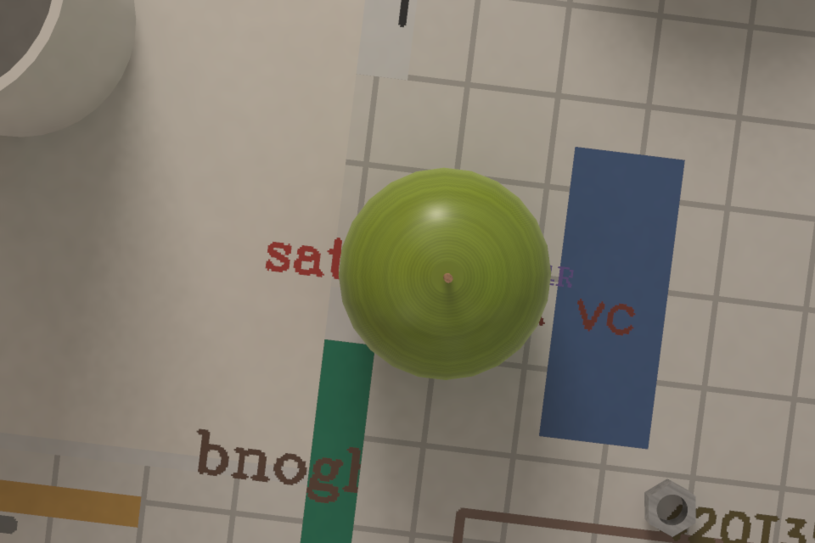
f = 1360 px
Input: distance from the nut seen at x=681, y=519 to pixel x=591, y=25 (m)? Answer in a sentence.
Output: From the nut seen at x=681, y=519 to pixel x=591, y=25 it is 0.173 m.
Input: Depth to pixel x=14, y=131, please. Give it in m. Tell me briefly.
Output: The camera depth at pixel x=14, y=131 is 0.449 m.
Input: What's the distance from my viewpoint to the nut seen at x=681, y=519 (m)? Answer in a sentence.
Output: The distance between the camera and the nut seen at x=681, y=519 comes out to 0.468 m.
